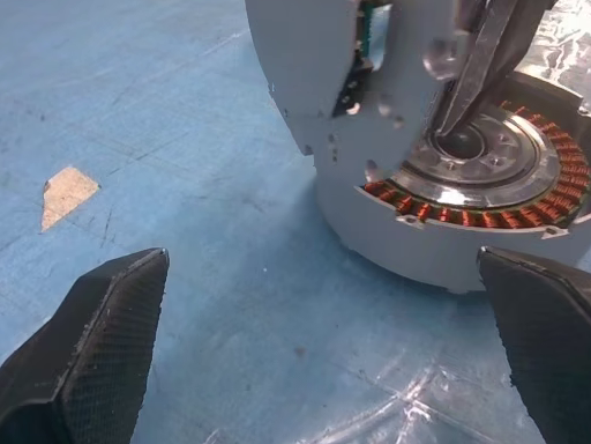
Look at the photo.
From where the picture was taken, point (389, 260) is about 0.13 meters away.
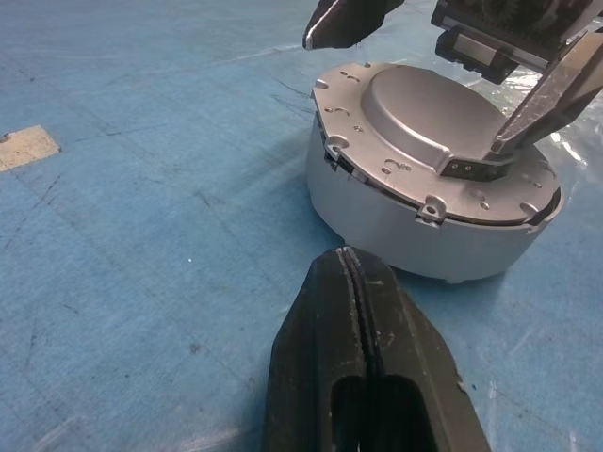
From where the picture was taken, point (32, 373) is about 0.09 meters away.
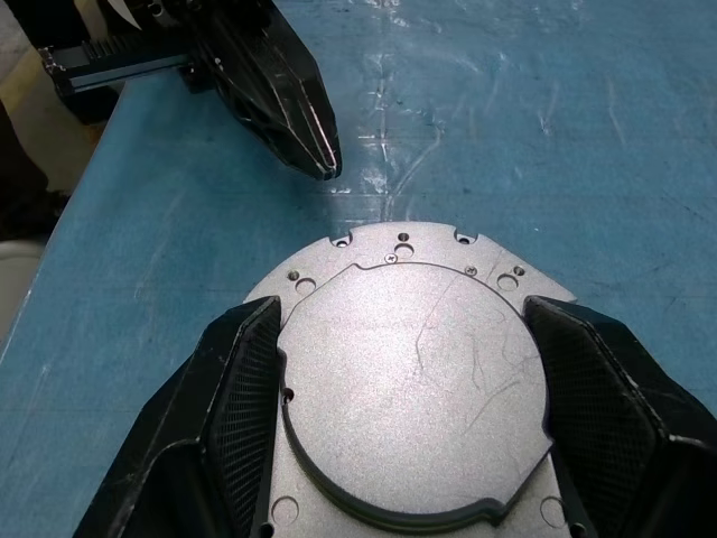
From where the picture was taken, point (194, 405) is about 0.06 meters away.
